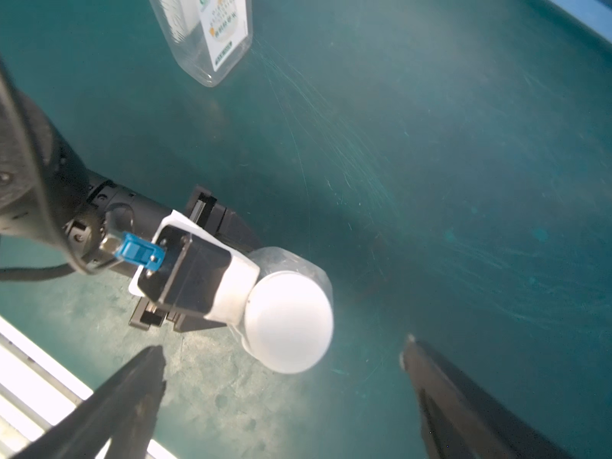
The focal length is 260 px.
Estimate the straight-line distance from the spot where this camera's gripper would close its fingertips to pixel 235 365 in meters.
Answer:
0.201

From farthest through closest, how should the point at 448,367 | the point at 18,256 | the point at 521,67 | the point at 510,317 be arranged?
the point at 521,67, the point at 510,317, the point at 18,256, the point at 448,367

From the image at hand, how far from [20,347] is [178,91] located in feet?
0.978

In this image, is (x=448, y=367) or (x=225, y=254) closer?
(x=448, y=367)

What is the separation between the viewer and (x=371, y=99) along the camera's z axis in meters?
0.338

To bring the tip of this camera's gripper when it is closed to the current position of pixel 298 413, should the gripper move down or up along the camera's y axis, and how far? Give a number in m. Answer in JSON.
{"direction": "down", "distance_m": 0.130}

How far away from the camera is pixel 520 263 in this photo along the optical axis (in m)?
0.344

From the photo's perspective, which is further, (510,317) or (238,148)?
(510,317)

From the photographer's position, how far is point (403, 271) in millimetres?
315

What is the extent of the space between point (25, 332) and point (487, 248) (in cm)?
51.3

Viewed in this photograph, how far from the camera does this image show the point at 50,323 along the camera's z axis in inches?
9.40

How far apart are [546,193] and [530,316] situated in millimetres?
150

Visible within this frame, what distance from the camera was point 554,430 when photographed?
323mm

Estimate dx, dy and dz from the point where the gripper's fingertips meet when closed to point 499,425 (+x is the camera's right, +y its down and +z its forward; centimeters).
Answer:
(5.5, -0.2, -2.8)

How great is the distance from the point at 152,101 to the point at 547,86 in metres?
0.539

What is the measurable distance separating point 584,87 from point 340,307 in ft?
1.528

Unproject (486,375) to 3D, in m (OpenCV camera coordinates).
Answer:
(0.199, 0.151, 0.317)

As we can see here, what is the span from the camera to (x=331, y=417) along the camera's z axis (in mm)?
280

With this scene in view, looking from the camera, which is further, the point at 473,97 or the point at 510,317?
the point at 473,97

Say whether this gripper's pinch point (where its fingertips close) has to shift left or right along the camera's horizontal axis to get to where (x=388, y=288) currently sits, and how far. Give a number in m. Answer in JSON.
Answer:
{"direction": "right", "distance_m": 0.101}

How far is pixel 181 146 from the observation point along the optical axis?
0.933ft

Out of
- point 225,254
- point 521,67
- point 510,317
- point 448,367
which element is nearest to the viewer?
point 448,367

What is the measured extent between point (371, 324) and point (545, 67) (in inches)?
16.87

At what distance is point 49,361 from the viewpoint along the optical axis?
23.5cm

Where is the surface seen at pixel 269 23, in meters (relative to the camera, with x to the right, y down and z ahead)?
(-0.050, -0.255, 0.326)

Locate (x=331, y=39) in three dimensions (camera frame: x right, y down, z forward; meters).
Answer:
(0.032, -0.239, 0.339)

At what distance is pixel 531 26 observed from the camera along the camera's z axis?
0.402 m
